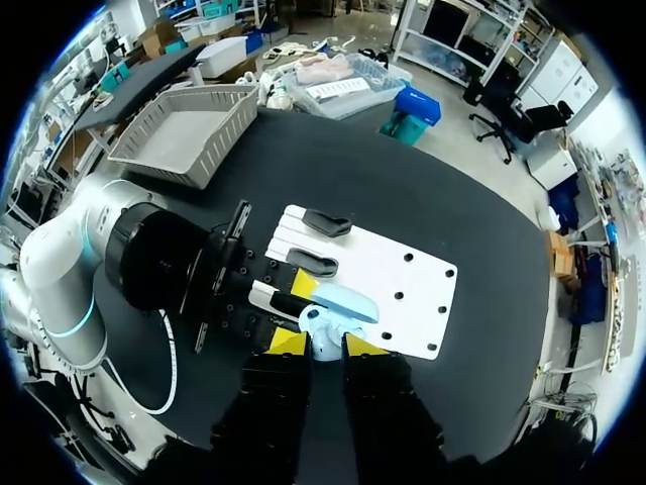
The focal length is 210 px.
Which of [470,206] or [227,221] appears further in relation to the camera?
[470,206]

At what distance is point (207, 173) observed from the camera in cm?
31.7

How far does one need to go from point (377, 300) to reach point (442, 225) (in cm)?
18.6

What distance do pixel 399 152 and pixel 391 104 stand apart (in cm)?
43.3

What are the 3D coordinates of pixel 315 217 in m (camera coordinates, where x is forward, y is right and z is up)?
(0.291, -0.016, 0.050)

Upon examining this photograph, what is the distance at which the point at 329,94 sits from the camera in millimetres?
569

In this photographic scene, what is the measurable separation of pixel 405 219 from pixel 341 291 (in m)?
0.250

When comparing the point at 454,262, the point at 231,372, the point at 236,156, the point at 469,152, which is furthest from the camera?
the point at 469,152

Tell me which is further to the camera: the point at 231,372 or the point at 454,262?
the point at 454,262

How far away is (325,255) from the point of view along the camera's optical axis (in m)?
0.305

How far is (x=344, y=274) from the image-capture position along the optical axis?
0.981ft

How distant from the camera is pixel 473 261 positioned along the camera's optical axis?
328mm

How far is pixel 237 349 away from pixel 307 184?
28.3 centimetres

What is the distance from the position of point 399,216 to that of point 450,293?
0.507 feet

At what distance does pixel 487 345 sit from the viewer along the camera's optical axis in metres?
0.288

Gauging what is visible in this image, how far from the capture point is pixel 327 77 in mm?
608

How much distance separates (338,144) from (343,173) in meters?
0.071

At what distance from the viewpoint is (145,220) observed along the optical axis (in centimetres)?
8.5

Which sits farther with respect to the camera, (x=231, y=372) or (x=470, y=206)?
(x=470, y=206)

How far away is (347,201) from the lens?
0.338m

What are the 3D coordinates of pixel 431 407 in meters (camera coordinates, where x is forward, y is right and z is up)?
(0.258, 0.176, -0.260)

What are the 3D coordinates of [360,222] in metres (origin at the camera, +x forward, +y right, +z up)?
(0.330, 0.053, 0.049)

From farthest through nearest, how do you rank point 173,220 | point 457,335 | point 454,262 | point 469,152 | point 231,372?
point 469,152 → point 454,262 → point 457,335 → point 231,372 → point 173,220
